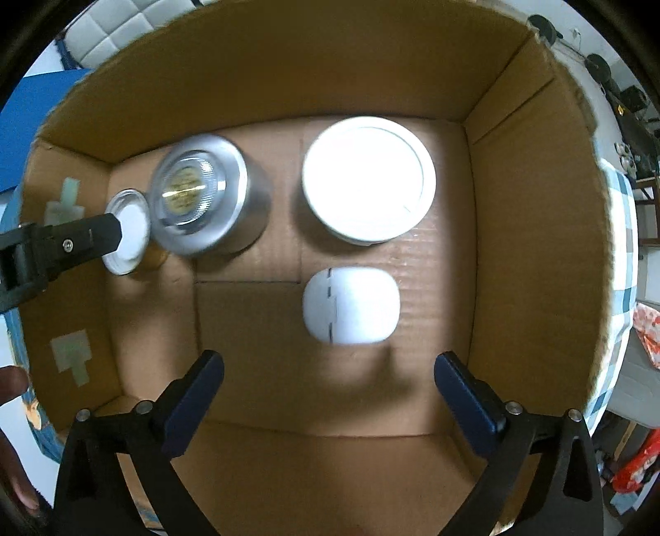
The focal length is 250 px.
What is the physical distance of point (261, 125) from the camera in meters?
0.149

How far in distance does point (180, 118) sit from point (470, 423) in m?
0.228

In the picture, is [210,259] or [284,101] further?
[210,259]

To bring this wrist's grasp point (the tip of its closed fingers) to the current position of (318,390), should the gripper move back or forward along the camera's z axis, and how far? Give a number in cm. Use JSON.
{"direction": "forward", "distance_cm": 3.5}

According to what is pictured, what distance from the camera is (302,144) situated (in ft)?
0.487

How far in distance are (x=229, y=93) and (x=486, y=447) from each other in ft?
0.671

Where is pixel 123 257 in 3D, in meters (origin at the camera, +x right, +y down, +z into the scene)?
(-0.148, -0.016, 0.140)

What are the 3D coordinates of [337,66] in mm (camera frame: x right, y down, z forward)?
(5, -111, 97)

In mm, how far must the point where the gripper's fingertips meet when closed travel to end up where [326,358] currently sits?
36

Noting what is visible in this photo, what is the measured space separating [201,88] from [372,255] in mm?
148

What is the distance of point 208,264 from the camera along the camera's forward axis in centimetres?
16.3

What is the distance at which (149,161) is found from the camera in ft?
0.514

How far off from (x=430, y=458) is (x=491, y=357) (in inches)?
3.29

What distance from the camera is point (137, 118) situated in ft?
0.358

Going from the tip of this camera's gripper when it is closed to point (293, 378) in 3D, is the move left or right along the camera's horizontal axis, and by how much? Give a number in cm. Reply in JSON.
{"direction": "left", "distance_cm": 2.4}

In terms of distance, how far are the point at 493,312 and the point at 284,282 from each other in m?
0.136

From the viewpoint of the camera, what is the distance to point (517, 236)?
0.359 ft

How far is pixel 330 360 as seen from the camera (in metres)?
0.161

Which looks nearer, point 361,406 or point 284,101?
point 284,101

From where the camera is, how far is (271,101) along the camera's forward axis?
12.7 centimetres

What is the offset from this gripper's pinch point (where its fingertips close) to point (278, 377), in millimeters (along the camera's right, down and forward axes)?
(-35, 32, 37)

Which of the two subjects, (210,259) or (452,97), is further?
(210,259)

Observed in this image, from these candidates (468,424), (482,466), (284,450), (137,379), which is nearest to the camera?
(468,424)

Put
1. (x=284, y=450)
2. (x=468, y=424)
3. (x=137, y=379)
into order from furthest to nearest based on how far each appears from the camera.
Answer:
(x=137, y=379), (x=284, y=450), (x=468, y=424)

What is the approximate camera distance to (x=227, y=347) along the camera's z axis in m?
0.167

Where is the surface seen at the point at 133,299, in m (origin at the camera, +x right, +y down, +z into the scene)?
(-0.166, 0.017, 0.170)

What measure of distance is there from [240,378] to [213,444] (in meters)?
0.060
